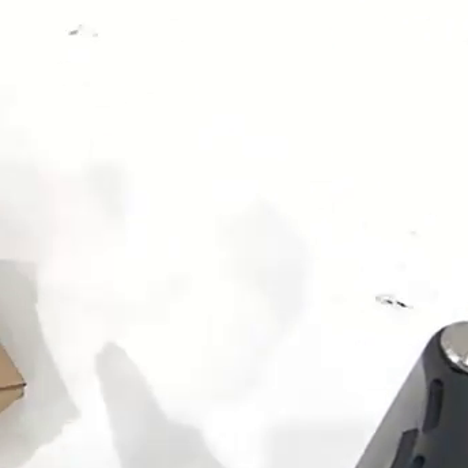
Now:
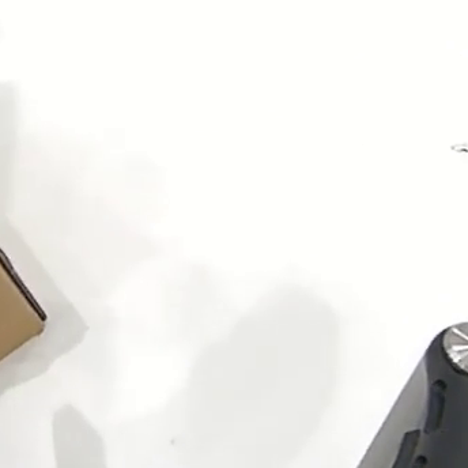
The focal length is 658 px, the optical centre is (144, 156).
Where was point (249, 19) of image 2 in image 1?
[186, 112]
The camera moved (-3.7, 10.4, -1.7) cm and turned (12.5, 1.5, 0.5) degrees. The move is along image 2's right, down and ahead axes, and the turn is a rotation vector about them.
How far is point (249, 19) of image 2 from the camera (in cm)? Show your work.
In image 1: (186, 112)
Lens distortion: small
Without the rotation = (186, 112) rotated by (-12.5, -1.5, -0.5) degrees = (169, 256)
Parallax in y = 256 - 19 = 237 px
Pixels from centre = 256 - 156 = 100 px
Depth = (focal length * move down - pixels from centre * move ahead) / parallax = (658 * 10.4 - 100 * (-1.7)) / 237 = (6843.2 - (-170)) / 237 = 7013.2 / 237 = 29.6 cm
